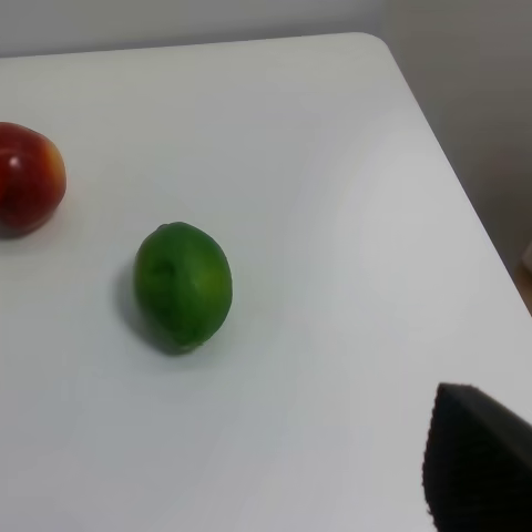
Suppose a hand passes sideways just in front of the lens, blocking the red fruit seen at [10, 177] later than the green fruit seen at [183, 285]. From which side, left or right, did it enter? right
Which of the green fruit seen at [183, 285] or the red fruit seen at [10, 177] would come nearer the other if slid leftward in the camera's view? the green fruit
